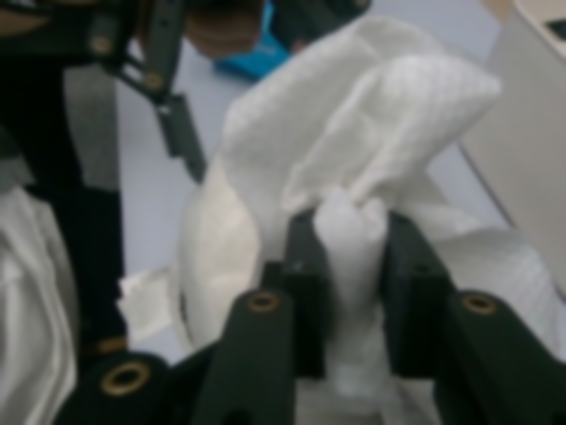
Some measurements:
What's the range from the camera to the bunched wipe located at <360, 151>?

9.3 centimeters.

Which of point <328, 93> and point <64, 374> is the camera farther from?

Point <64, 374>.

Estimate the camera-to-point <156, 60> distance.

16.3 centimeters.

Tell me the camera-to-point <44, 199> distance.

43.8 centimeters.

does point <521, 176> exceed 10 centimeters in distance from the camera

Yes.

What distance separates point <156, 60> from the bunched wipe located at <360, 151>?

11.1 centimeters.

